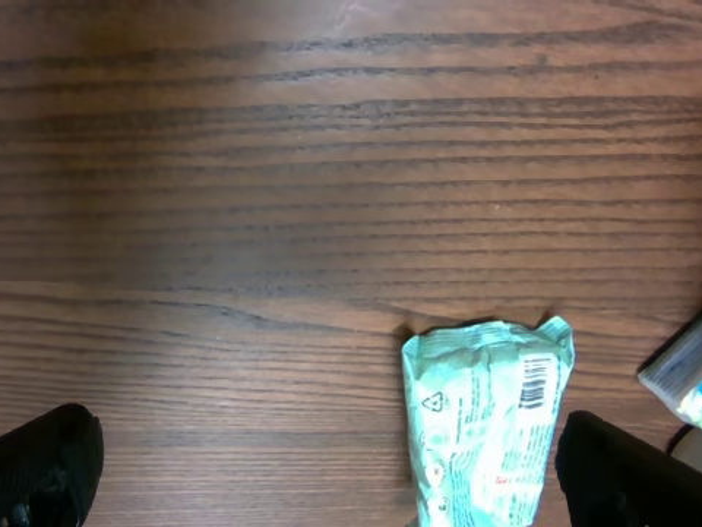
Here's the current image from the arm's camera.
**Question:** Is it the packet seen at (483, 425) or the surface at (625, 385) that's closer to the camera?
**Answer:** The packet seen at (483, 425).

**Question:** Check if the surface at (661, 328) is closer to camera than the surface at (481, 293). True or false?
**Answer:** False.

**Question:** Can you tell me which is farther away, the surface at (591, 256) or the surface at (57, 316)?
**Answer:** The surface at (591, 256).

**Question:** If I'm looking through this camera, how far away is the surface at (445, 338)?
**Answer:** 0.209 m.

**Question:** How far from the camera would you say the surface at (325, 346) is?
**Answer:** 0.206 m.

